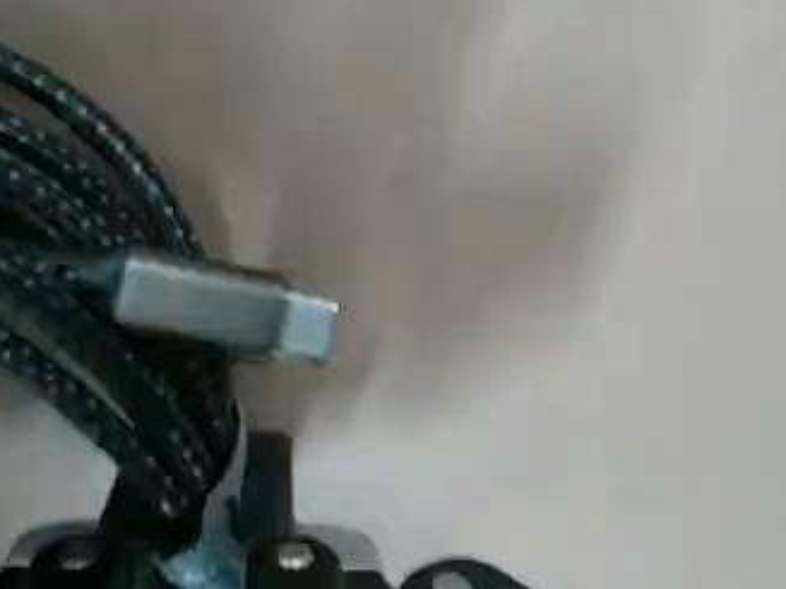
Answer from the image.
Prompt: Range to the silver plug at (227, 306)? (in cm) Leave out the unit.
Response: 11

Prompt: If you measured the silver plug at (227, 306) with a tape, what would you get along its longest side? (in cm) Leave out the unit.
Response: 3

